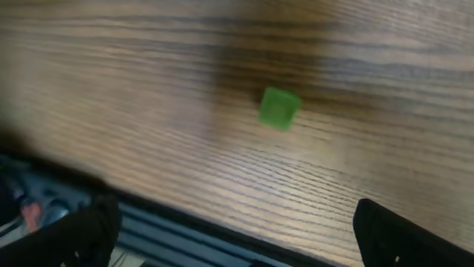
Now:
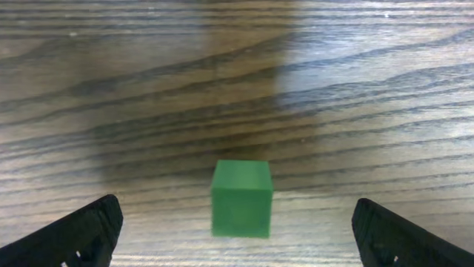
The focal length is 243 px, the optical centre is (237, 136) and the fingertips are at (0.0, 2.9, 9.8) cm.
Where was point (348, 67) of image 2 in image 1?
[362, 50]
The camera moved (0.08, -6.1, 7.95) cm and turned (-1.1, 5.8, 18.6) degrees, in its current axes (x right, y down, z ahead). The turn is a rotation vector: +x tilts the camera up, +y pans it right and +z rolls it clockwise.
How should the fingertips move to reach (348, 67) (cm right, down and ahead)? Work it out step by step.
Same point in image 1: (362, 50)
Lens distortion: small
Corrected for the turn = (362, 50) rotated by (1.1, -5.8, -18.6) degrees = (301, 18)
Shift in y = 18 − 67 = -49 px
Pixels from centre = 18 − 136 = -118 px
Depth = (focal length × move down − pixels from centre × move ahead) ÷ shift = (243 × (-6.1) − (-118) × 7.95) ÷ (-49) = (-1482.3 − (-938.1)) ÷ (-49) = -544.2 ÷ (-49) = 11.1 cm
Right of the camera = (x − centre x) × depth ÷ focal length = (348 − 237) × 11.1 ÷ 243 = 5.1 cm
Down from the camera = (y − centre y) × depth ÷ focal length = (67 − 136) × 11.1 ÷ 243 = -3.2 cm
From the fingertips = (right, down, depth) − fingertips = (5.1, -3.2, 11.1) − (0.0, 2.9, 9.8) = (5.1, -6.1, 1.3) cm
Between the fingers? no
